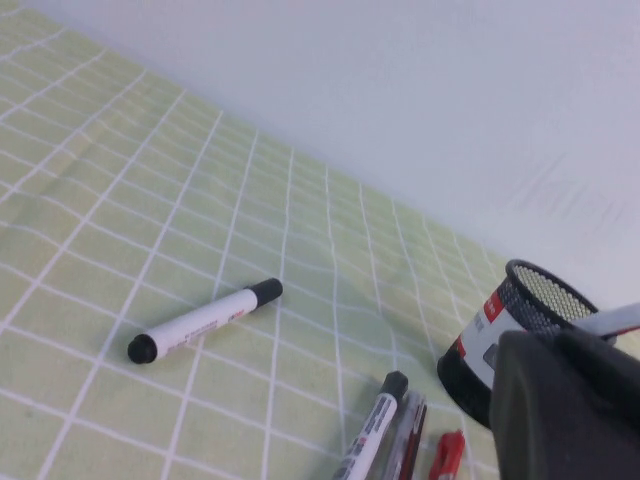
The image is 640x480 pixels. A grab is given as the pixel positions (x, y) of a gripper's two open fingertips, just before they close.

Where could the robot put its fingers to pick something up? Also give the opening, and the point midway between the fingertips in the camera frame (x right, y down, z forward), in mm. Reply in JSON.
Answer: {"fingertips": [[194, 302], [237, 339]], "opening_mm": 37, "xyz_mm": [-61, 45, 378]}

